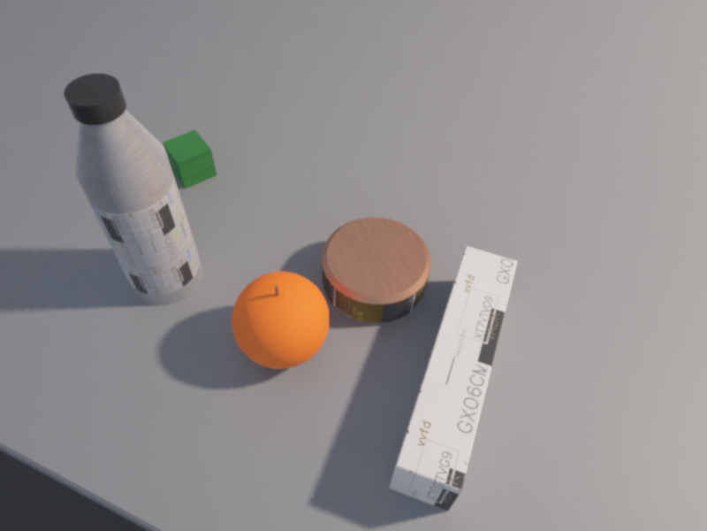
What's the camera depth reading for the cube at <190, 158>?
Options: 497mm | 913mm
497mm
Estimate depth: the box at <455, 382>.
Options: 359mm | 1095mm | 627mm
359mm
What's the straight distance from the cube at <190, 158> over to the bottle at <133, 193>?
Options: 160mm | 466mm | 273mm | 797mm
160mm
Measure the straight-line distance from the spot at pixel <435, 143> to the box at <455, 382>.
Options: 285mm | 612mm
285mm
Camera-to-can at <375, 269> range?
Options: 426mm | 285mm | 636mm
426mm
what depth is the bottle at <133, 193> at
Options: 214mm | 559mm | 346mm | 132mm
346mm
